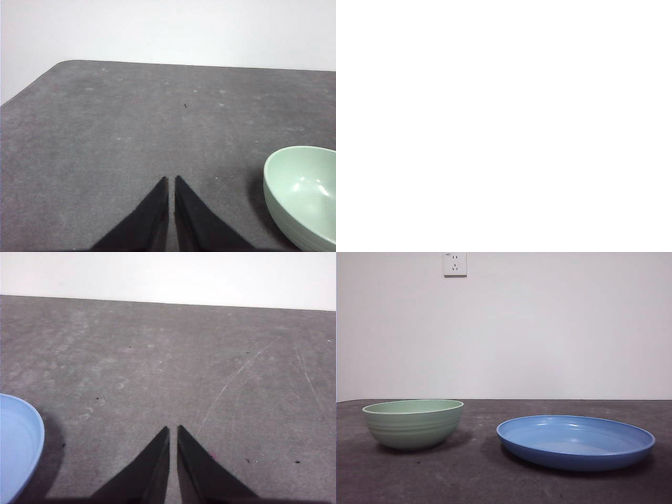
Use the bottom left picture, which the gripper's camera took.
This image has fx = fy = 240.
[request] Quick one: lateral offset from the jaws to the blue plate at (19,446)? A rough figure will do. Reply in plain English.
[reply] Something like 16 cm left.
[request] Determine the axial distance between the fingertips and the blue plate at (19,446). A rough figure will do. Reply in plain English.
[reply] Approx. 10 cm.
